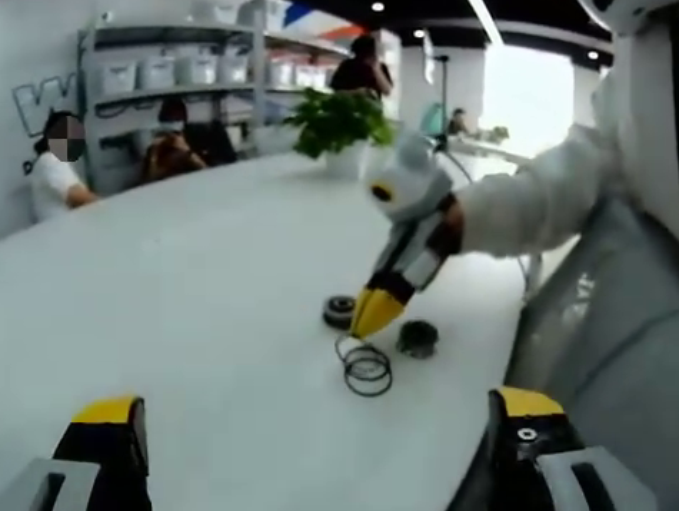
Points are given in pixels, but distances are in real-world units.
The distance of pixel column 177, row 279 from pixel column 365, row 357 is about 28.6 cm.
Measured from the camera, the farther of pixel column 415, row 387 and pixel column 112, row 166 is pixel column 112, row 166.
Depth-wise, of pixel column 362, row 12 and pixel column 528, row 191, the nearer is pixel column 528, row 191.
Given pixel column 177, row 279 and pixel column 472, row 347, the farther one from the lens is pixel column 177, row 279.
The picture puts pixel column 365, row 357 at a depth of 28.2 cm.
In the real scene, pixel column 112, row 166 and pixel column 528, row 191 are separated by 273.5 cm, point to point.
